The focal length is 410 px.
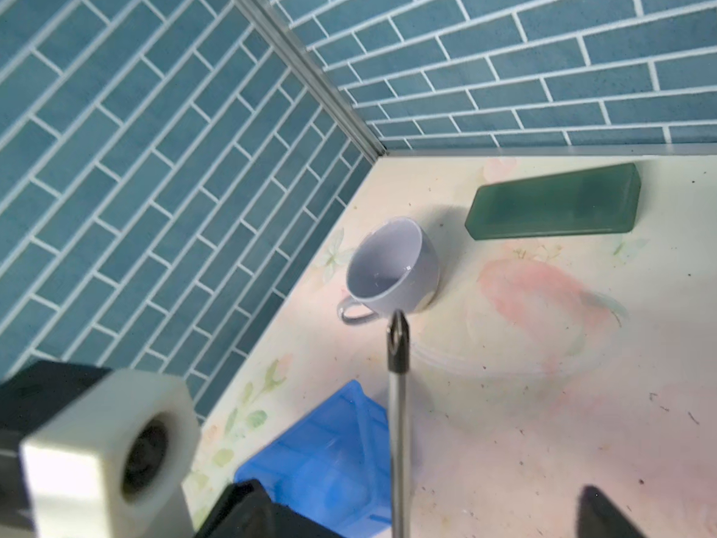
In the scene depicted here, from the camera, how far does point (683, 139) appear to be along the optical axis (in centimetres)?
42.1

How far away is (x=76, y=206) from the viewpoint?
65.2 cm

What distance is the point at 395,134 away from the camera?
815 millimetres

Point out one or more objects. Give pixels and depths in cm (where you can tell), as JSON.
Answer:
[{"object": "lavender cup", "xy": [393, 267]}, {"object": "flat dark green block", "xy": [554, 200], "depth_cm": 45.3}, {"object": "shaft", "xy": [399, 449]}, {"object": "blue bin", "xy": [323, 463], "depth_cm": 50.1}]

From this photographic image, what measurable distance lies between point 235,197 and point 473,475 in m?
0.586

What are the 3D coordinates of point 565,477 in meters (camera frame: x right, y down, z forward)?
(0.173, 0.163, 0.319)

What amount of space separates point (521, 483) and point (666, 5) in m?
0.415

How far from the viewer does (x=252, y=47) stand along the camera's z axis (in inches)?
29.25

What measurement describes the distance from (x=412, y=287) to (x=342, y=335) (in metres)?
0.180

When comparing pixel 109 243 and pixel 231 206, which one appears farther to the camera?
pixel 231 206

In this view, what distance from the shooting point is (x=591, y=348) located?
14.12 inches

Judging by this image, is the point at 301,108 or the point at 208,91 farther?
the point at 301,108

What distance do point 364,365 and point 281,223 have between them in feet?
1.186

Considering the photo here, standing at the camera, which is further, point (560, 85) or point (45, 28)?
point (45, 28)

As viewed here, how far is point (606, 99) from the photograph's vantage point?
445 millimetres

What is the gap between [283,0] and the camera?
0.686 m

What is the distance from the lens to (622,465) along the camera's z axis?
29.6cm

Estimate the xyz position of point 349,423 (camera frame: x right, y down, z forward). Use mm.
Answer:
(-6, 172, 492)
